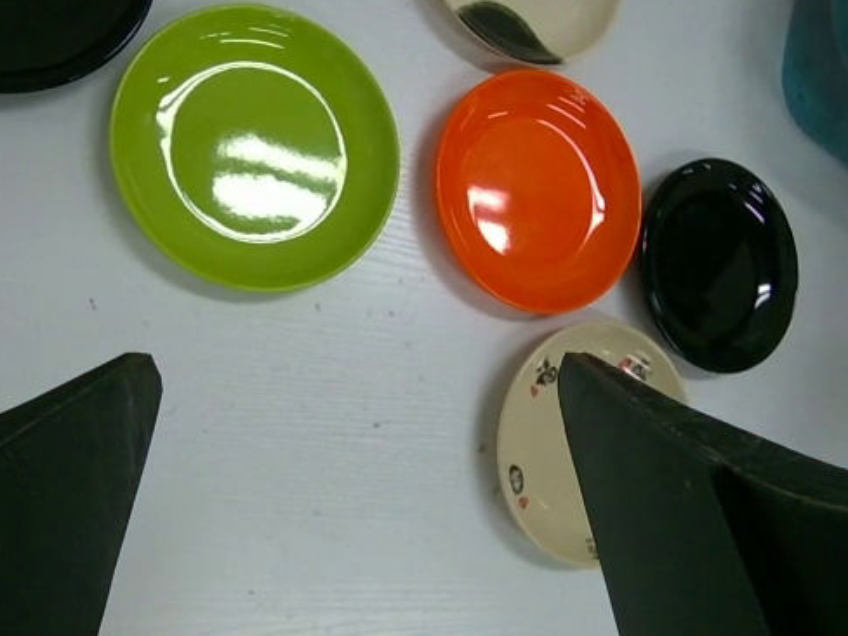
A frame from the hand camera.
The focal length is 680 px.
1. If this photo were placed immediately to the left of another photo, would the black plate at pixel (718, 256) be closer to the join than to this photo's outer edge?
yes
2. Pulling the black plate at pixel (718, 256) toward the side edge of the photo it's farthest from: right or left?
left
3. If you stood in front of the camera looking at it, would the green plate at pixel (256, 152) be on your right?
yes
